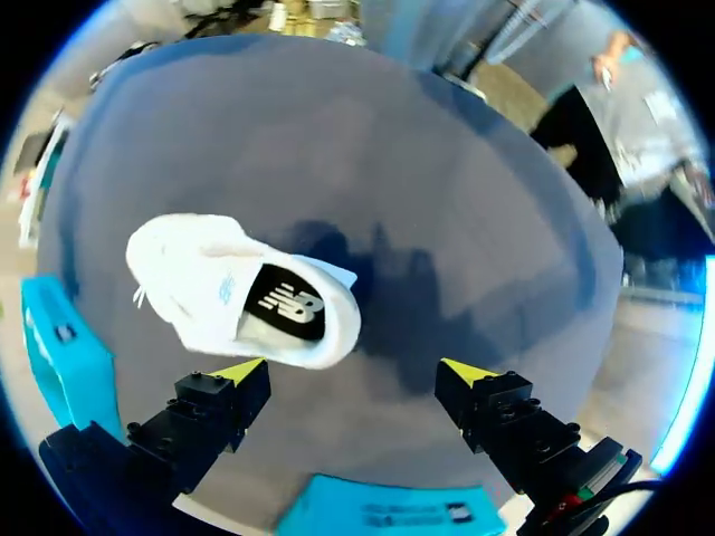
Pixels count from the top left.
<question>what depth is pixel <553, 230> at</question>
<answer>28.4 cm</answer>
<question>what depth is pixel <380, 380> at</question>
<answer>26.5 cm</answer>
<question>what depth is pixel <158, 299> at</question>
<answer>14.9 cm</answer>
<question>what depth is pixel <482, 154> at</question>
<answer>26.9 cm</answer>
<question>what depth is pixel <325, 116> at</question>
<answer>25.0 cm</answer>
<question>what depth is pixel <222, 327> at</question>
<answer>15.2 cm</answer>
